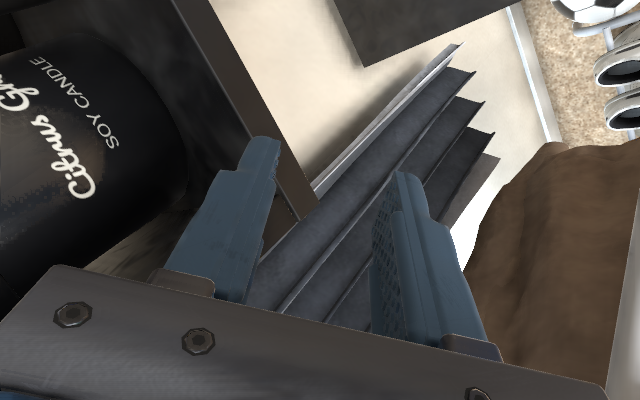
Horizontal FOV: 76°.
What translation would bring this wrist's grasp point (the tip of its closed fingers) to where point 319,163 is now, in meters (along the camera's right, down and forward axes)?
(-0.004, -0.046, 0.416)

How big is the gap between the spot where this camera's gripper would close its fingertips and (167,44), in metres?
0.094

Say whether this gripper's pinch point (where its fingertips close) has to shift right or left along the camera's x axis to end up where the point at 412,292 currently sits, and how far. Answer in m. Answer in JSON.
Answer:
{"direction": "right", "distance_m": 0.018}

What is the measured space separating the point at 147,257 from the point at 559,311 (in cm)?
42.0

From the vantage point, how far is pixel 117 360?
0.176ft

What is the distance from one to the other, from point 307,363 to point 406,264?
5.0 cm

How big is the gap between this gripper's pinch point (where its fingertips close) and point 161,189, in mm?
100

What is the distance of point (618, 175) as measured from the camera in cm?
62.8

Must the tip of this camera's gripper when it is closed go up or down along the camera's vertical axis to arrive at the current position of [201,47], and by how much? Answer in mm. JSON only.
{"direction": "up", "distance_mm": 56}

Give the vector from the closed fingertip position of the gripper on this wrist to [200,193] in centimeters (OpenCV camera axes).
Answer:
(-7.1, 0.1, 7.9)

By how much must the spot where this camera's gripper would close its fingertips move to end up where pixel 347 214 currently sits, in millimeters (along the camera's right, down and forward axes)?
(29, 22, 332)

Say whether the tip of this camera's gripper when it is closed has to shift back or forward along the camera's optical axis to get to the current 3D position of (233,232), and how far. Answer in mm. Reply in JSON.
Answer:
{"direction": "back", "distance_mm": 58}

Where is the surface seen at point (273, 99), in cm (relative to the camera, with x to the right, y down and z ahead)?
(-6.0, -12.9, 52.4)

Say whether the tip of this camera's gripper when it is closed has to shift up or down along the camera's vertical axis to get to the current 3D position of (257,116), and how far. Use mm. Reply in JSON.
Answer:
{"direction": "up", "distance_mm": 32}

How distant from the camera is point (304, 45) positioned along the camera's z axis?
1.874 ft

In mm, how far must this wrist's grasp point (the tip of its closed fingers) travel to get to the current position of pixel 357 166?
397

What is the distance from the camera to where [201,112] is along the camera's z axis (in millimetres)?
187

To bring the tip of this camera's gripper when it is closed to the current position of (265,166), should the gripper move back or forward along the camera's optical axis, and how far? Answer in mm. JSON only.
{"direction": "back", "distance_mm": 27}

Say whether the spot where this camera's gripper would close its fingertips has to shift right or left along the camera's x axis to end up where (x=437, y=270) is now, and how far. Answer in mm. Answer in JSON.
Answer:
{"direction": "right", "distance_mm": 26}

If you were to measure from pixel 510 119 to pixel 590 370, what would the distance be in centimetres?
80.9
